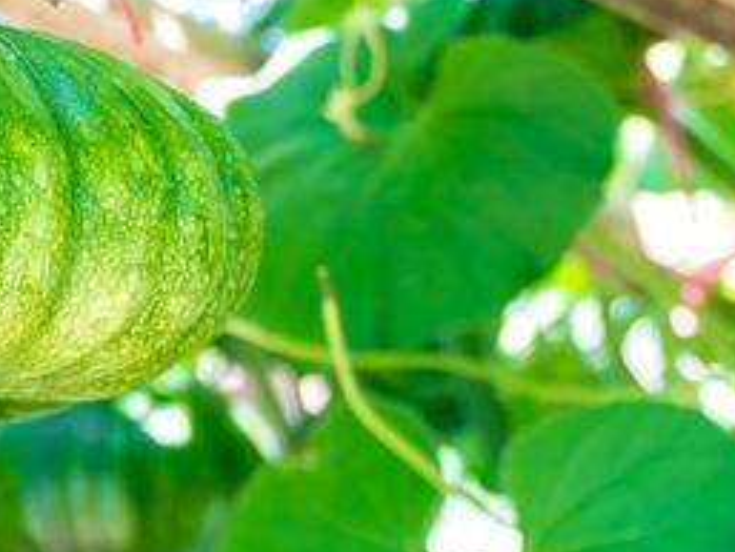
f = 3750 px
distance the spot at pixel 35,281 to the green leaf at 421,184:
0.46 m.
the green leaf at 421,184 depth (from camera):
1.59 m.
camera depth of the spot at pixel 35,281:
1.16 m.
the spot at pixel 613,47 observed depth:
1.69 m.
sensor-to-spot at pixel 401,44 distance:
1.67 m.
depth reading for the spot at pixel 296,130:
1.64 m.
